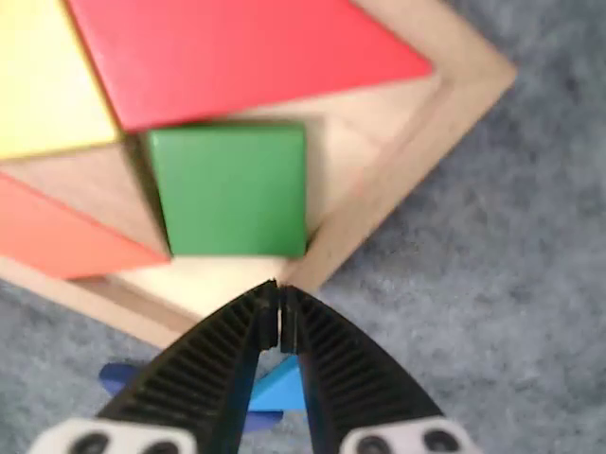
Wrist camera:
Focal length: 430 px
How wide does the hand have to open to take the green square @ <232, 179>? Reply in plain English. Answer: 37 mm
